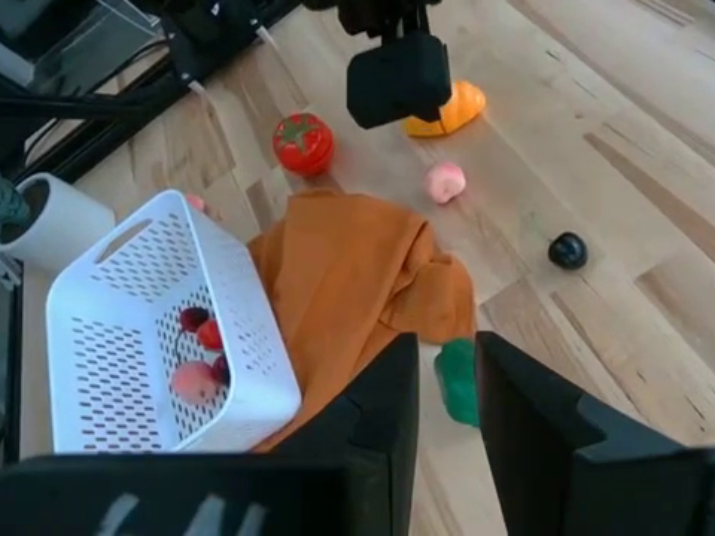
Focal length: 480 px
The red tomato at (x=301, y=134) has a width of 5.3 centimeters.
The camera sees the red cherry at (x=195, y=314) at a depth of 40.7 centimeters.
